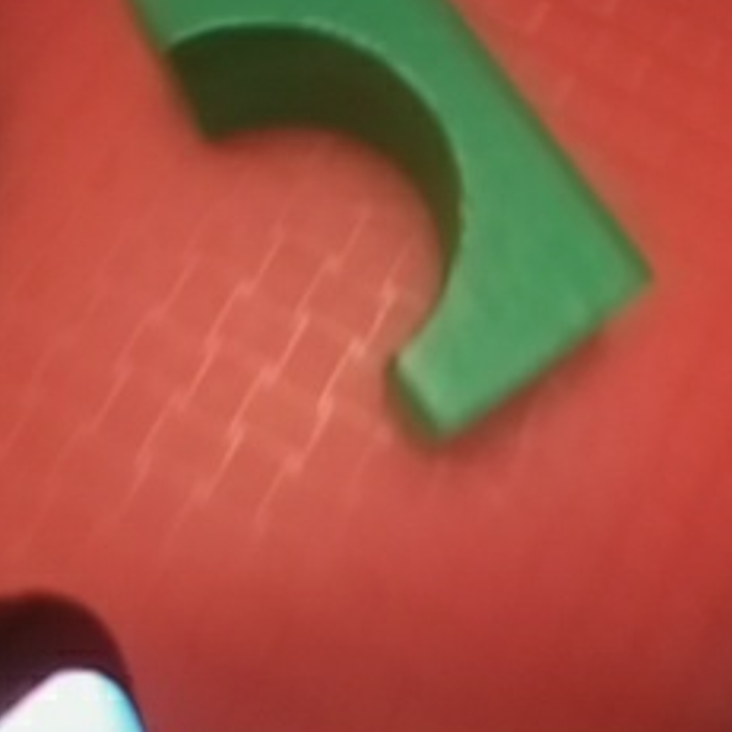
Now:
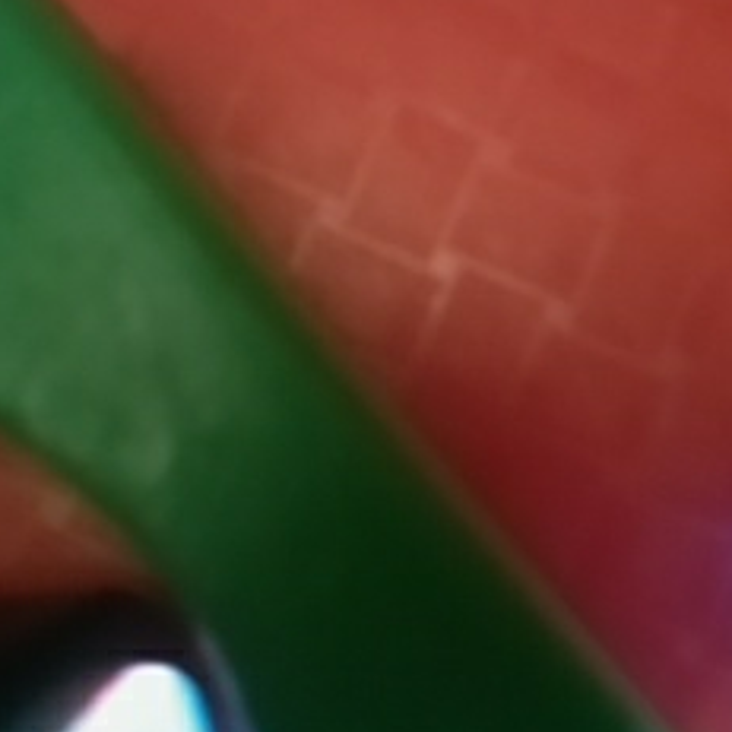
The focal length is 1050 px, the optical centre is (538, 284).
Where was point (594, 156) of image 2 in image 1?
[575, 52]
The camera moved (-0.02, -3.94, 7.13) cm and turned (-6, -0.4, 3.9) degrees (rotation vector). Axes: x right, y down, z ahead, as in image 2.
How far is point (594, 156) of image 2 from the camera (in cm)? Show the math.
Same point in image 1: (575, 52)
Lens distortion: small
Without the rotation = (575, 52) rotated by (6, 0.4, -3.9) degrees = (563, -69)
Shift in y = -69 - 156 = -225 px
Pixels from centre = -69 - 284 = -353 px
Depth = (focal length * move down - pixels from centre * move ahead) / shift = (1050 * (-3.94) - (-353) * 7.13) / (-225) = (-4137 - (-2516.89)) / (-225) = -1620.11 / (-225) = 7.2 cm
